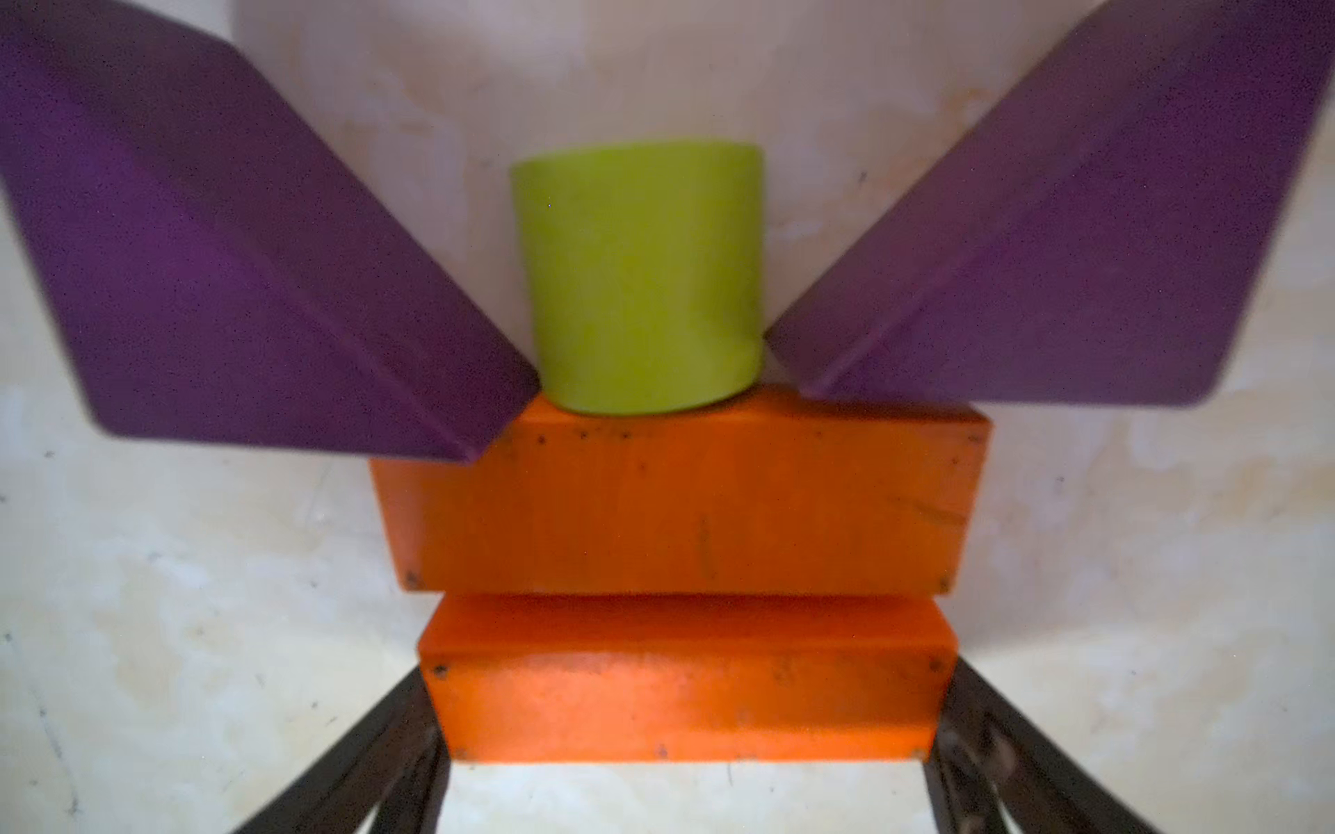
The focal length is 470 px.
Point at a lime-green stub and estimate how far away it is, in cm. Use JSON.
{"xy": [640, 274], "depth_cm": 5.9}
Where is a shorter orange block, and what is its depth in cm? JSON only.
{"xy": [687, 693], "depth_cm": 7.9}
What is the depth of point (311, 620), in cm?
9.5
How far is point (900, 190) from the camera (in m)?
0.070
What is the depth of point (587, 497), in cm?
7.0
